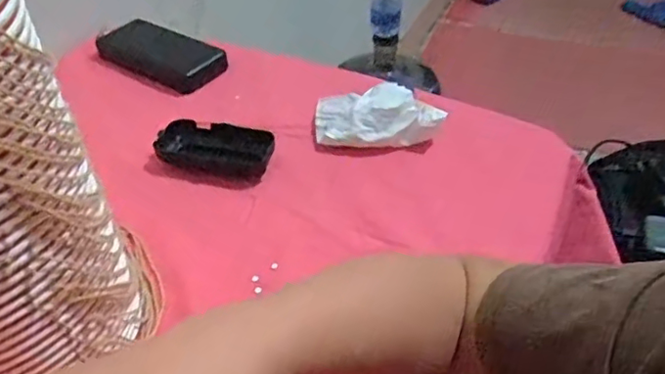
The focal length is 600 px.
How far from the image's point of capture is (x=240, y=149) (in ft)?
1.86

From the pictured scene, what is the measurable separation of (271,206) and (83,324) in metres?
0.20

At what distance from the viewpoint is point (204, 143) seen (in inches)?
22.56

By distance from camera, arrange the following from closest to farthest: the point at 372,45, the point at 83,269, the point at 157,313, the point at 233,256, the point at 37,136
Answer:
the point at 37,136
the point at 83,269
the point at 157,313
the point at 233,256
the point at 372,45

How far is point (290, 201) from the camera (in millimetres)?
534

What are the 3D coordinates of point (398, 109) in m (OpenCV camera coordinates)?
(0.065, -0.077, 0.589)

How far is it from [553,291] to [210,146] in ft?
1.17

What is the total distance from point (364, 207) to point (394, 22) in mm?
833

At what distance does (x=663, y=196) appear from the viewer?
663mm

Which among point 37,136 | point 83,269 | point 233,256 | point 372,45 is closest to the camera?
point 37,136

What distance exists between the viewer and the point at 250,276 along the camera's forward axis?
476 millimetres

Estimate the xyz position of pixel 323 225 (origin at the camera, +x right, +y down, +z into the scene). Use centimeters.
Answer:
(-0.8, 3.3, 51.3)

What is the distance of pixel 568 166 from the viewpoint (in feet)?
1.96

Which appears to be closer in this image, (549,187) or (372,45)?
(549,187)

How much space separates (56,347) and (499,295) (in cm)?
26.0

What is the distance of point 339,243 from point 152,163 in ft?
0.67

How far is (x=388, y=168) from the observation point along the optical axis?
0.58 m

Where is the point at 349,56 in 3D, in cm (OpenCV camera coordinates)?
(4.3, -32.5, 148.5)

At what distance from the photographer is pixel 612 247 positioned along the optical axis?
60.4 centimetres

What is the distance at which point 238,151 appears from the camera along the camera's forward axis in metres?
0.57

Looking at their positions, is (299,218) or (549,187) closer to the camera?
(299,218)

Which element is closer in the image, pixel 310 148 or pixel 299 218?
pixel 299 218

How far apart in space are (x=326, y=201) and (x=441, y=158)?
13.0cm
